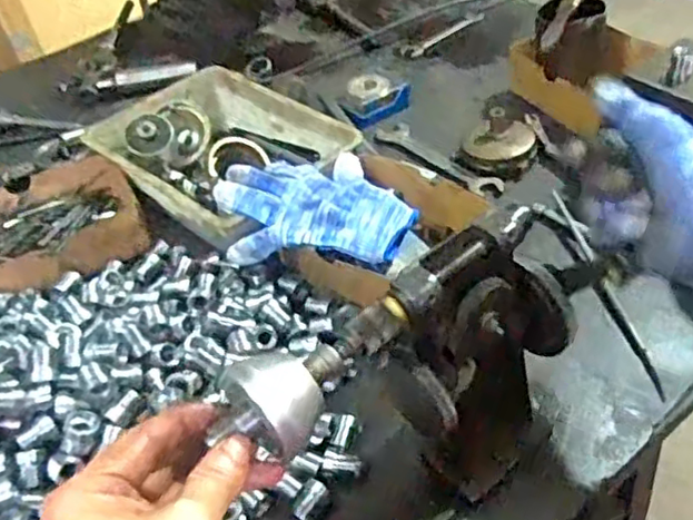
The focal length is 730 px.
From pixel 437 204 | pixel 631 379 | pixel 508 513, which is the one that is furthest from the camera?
pixel 437 204

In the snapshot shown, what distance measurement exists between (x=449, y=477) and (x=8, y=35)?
2026 mm

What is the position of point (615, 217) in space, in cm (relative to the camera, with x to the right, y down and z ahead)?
(16.2, -2.6, 42.6)

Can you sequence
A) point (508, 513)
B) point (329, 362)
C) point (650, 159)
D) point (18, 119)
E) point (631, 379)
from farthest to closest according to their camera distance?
point (18, 119), point (631, 379), point (508, 513), point (650, 159), point (329, 362)

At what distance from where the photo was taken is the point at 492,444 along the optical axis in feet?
1.631

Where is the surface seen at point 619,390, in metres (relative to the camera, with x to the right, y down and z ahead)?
(0.203, 0.097, 0.524)

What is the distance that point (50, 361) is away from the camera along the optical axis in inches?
19.81

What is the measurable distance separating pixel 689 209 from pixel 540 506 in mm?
215

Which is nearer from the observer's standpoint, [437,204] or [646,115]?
[646,115]

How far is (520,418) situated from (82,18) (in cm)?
197.1

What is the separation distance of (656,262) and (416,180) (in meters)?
0.297

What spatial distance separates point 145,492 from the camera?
1.085ft

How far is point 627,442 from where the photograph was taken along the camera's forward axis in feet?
1.611

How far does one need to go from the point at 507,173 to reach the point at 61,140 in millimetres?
489

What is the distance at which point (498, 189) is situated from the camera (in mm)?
723

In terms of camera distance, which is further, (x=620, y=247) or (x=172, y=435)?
(x=620, y=247)

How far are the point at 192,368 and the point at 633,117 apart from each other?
34.1 cm

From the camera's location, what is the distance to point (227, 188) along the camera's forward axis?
0.641m

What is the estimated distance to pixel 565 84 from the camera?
2.510ft

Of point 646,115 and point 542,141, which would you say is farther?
point 542,141

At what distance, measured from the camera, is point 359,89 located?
84.7 cm

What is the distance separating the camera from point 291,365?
1.151ft

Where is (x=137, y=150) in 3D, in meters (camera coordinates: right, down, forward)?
(-0.210, -0.110, 0.766)
